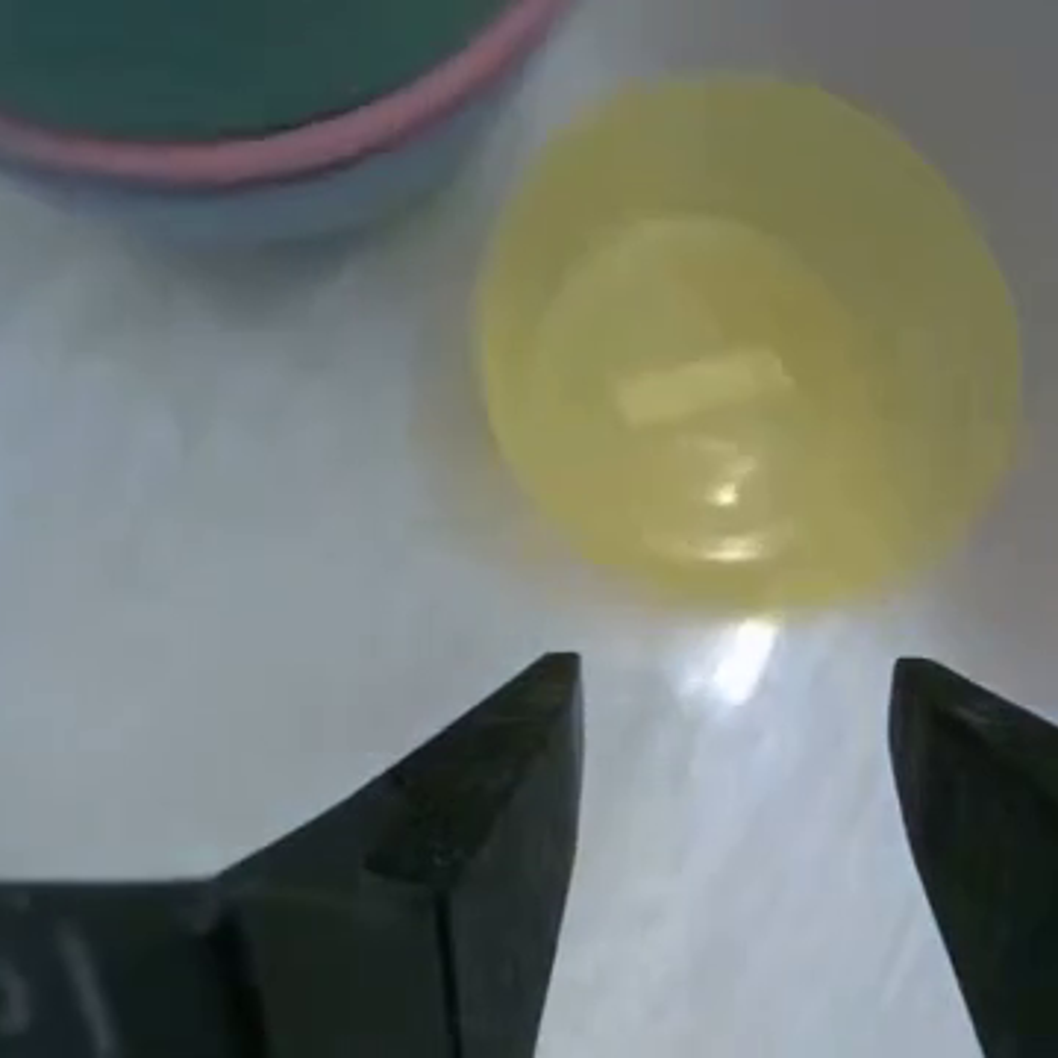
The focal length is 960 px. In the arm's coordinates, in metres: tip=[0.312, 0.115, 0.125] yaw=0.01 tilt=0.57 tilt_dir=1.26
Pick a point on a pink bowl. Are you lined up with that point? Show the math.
Pink bowl: pixel (298, 151)
Spot straight below the gripper: (593, 699)
Offset right in the image ≈ -0.060 m
Offset up in the image ≈ 0.088 m
Image right, in the arm's axes = (cos(yaw), sin(yaw)) = (cos(0.01), sin(0.01)) = (1.000, 0.010)
Image up, in the arm's axes = (-sin(yaw), cos(yaw)) = (-0.010, 1.000)
Move = offset right × image right + offset up × image up = -0.060 × (1.000, 0.010) + 0.088 × (-0.010, 1.000) = (-0.061, 0.087) m
Target = tip + move = (0.312, 0.115) + (-0.061, 0.087) = (0.251, 0.202) m
Length of the move = √((-0.061)² + 0.087²) = 0.106 m
Lined up (within 0.02 m)? 0.106 ≥ 0.02, so no
